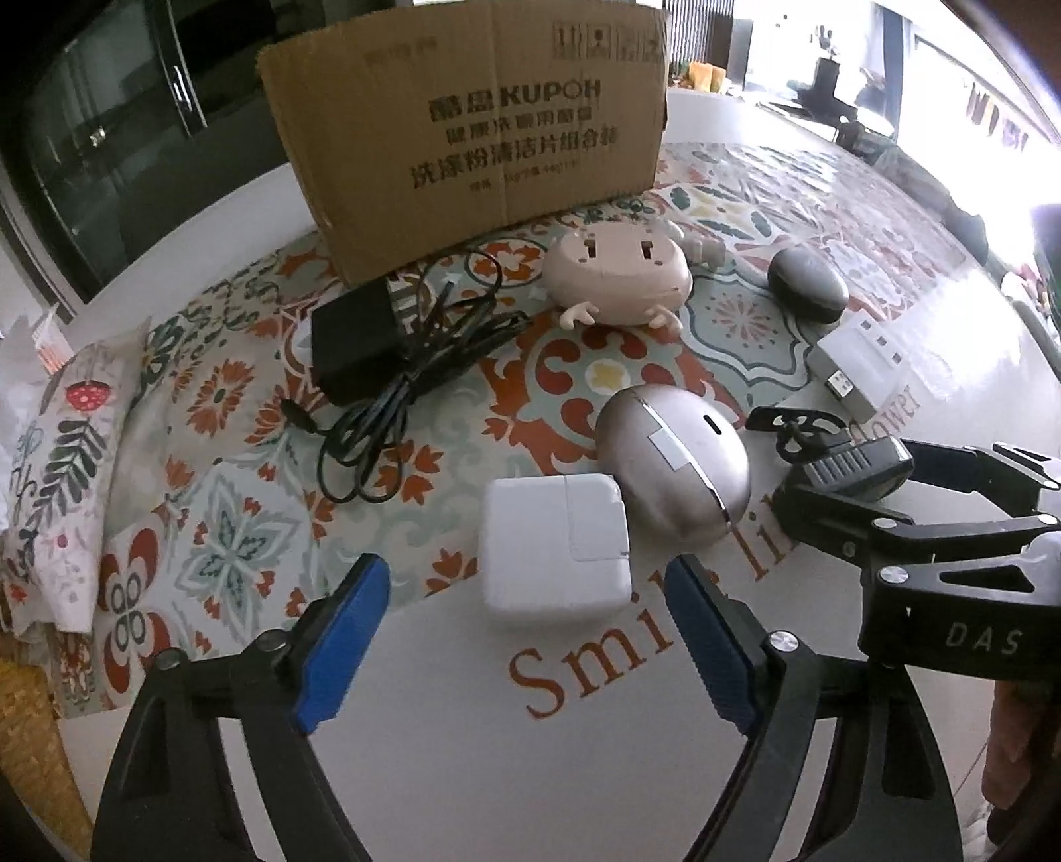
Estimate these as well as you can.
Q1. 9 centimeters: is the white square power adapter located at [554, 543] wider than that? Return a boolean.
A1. False

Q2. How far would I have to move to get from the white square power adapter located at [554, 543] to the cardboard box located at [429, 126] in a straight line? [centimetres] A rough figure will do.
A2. approx 19 centimeters

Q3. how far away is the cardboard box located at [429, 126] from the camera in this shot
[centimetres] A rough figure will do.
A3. The cardboard box located at [429, 126] sits about 15 centimeters away.

